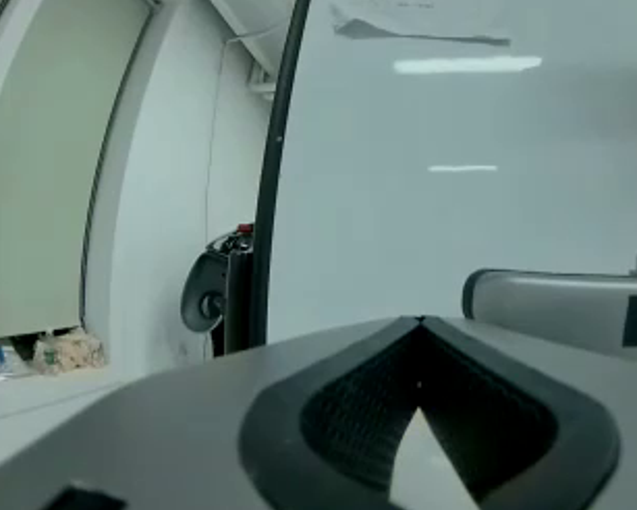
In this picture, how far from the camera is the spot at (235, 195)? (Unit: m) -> 2.876 meters
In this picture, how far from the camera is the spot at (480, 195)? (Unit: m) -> 0.240 meters
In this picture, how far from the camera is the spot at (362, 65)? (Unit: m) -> 0.277 meters
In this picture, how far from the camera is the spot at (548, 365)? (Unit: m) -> 0.069 meters
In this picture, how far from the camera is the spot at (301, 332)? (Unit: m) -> 0.303 meters
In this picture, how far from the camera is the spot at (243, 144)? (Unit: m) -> 2.827 meters
